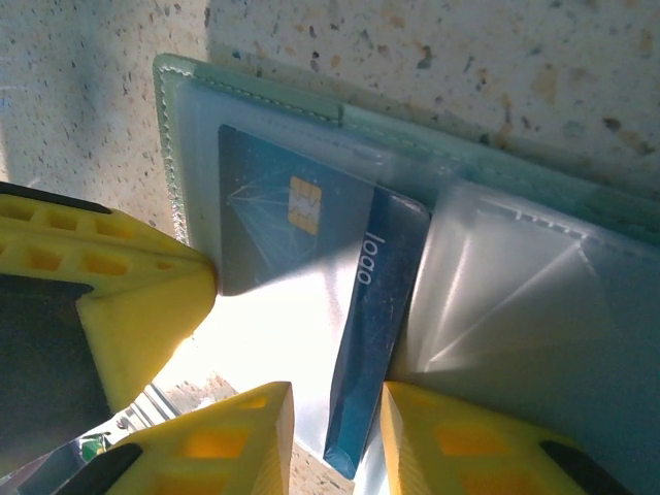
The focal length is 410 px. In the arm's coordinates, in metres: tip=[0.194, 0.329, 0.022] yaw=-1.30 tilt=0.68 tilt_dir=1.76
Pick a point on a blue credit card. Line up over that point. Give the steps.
Blue credit card: pixel (397, 226)
Where the gripper would land: (350, 389)
Offset right in the image: about 0.010 m
Offset up in the image: about 0.044 m
Image right, in the arm's axes = (cos(yaw), sin(yaw)) = (cos(-1.30), sin(-1.30)) = (0.267, -0.964)
Image up, in the arm's axes = (-sin(yaw), cos(yaw)) = (0.964, 0.267)
Move = offset right * image right + offset up * image up = 0.010 * (0.267, -0.964) + 0.044 * (0.964, 0.267) = (0.045, 0.002) m
Target = tip + move = (0.194, 0.329) + (0.045, 0.002) = (0.239, 0.331) m
Distance to move = sqrt(0.045^2 + 0.002^2) = 0.045 m
Already lined up (within 0.02 m)? 0.045 >= 0.02, so no
